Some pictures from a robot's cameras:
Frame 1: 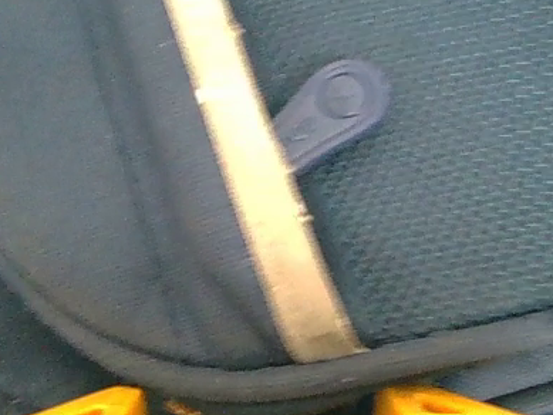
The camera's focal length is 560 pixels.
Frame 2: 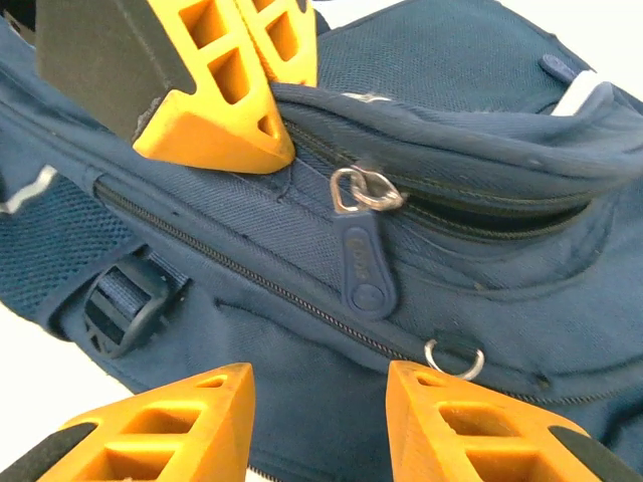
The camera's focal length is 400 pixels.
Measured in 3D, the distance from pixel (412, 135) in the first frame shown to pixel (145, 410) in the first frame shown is 2.5in.
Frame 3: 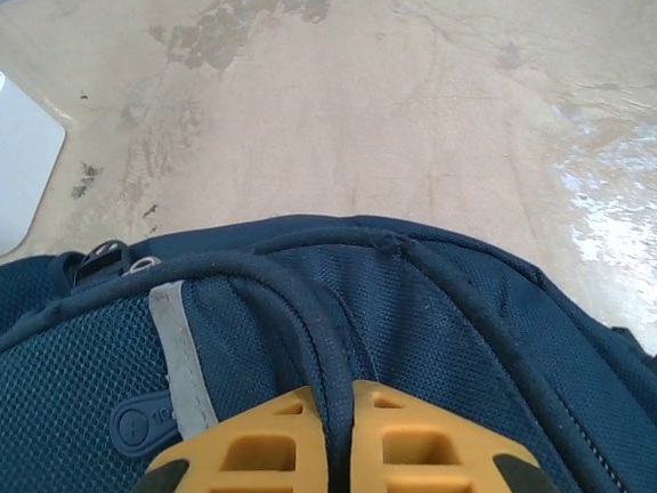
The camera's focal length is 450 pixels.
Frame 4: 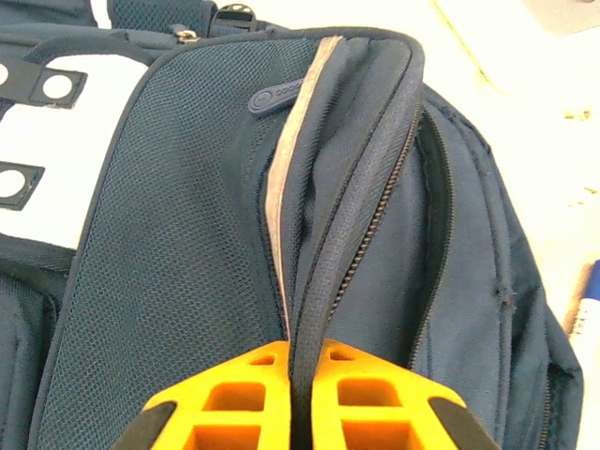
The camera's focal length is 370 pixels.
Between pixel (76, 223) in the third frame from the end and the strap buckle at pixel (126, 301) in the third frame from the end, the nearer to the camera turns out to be the strap buckle at pixel (126, 301) in the third frame from the end.
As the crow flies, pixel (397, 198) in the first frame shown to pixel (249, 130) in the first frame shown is 1.0in.
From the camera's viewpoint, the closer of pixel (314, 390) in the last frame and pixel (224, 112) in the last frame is pixel (314, 390) in the last frame.
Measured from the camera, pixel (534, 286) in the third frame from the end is 4.3in away.
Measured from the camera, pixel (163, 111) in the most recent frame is 6.3in away.
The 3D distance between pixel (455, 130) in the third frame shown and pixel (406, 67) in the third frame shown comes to 2.6in.
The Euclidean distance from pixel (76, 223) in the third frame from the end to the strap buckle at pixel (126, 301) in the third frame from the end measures 2.1in.
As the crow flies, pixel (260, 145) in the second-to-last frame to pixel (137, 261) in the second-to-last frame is 5.3in.
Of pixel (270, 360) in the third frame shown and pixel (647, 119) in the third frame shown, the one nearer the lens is pixel (270, 360) in the third frame shown.
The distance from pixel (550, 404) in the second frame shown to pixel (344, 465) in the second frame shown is 2.8in.
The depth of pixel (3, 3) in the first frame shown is 3.9in.
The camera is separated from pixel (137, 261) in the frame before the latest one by 7.8in.
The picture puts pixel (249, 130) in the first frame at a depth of 3.3in.
